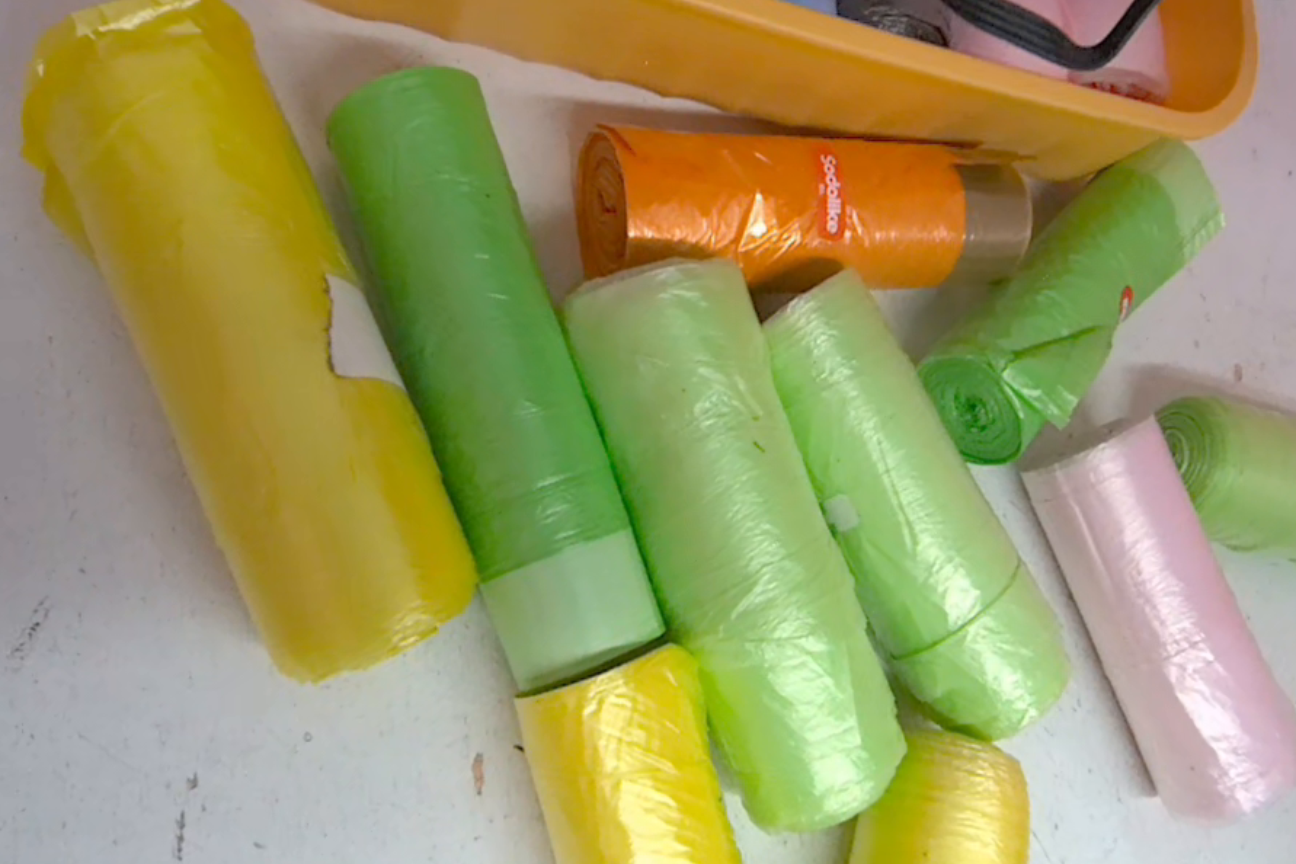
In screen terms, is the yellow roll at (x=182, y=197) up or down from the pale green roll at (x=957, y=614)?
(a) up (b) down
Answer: a
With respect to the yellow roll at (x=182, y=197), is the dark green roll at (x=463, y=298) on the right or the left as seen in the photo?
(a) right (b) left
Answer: a
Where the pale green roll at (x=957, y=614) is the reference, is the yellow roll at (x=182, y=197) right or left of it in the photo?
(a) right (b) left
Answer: b
